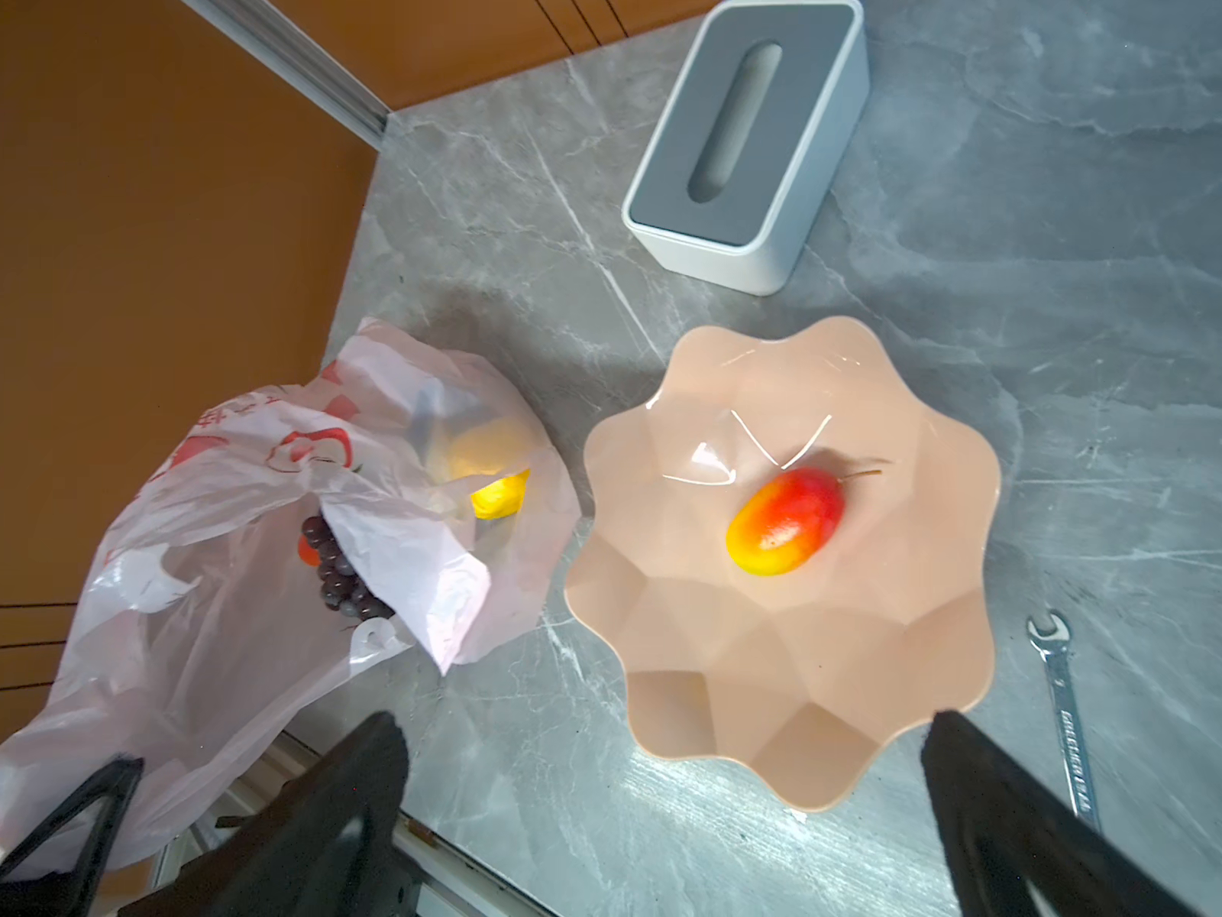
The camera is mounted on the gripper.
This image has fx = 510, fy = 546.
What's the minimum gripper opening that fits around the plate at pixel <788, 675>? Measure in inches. The physical width of the plate at pixel <788, 675> comes out to 9 inches.
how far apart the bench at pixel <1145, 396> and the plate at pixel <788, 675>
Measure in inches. The straight-line distance between the bench at pixel <1145, 396> and the plate at pixel <788, 675> is 10 inches.
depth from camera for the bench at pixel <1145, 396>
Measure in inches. Measured from the camera, the bench at pixel <1145, 396> is 11 inches away.
